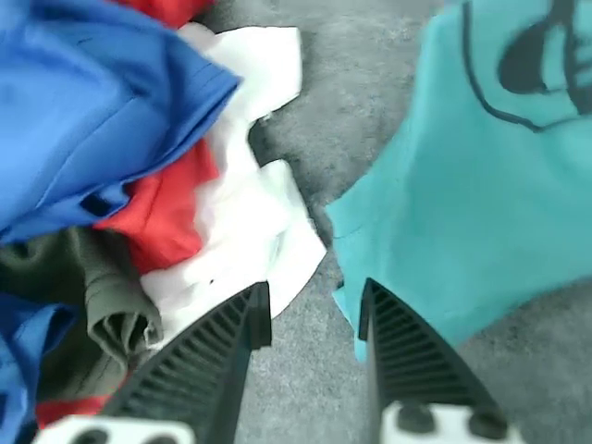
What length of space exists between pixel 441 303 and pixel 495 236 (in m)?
0.043

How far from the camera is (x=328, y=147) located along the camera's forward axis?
0.805 ft

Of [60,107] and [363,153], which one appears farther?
[363,153]

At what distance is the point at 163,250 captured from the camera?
0.645 ft

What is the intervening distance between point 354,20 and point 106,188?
0.172 m

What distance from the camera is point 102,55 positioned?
164mm

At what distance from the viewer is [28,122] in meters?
0.157

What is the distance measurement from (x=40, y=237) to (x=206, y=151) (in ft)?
0.278

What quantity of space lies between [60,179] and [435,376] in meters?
0.140

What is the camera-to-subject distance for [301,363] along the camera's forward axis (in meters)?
0.241

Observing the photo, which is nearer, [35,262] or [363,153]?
[35,262]

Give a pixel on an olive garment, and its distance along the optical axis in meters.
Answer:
(103,296), 0.170 meters

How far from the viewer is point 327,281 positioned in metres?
0.242

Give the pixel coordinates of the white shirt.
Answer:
(260, 223)

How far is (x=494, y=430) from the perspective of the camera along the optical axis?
73 mm

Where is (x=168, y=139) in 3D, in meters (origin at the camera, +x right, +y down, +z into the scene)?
(-0.053, -0.035, 0.175)

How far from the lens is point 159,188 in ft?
0.594

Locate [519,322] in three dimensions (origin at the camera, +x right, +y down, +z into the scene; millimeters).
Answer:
(122, 54, 229)

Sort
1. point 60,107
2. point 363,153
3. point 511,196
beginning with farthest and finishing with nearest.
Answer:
point 363,153 > point 511,196 > point 60,107
